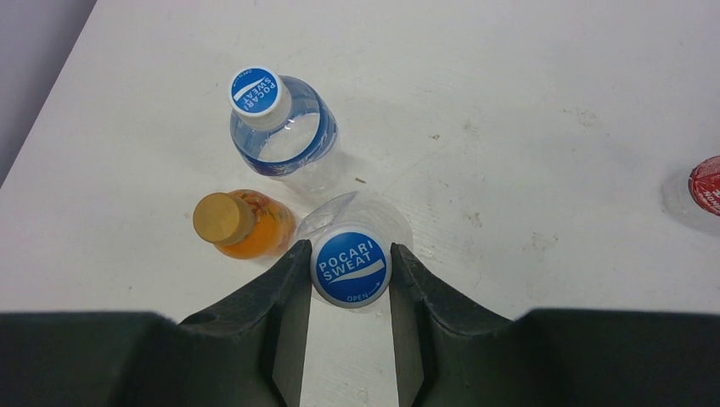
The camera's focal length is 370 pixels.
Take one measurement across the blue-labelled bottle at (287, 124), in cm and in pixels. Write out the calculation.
True size ≈ 6.7 cm
Edge pixels: (264, 175), (306, 84)
Size in the image = sqrt((306 - 264)^2 + (175 - 84)^2) = 100 px
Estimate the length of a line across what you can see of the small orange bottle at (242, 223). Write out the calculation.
True size ≈ 5.9 cm
Edge pixels: (230, 256), (255, 192)
Size in the image = sqrt((255 - 230)^2 + (256 - 192)^2) = 69 px
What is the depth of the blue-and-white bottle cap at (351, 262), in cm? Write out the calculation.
True size ≈ 3.0 cm
Edge pixels: (351, 225), (351, 308)
Size in the image = 308 - 225 = 83 px
Depth = focal length * true size / size in the image = 370 * 3.0 / 83 = 13.4 cm
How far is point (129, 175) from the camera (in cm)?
41.5
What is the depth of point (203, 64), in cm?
42.9
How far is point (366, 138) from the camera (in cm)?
40.1
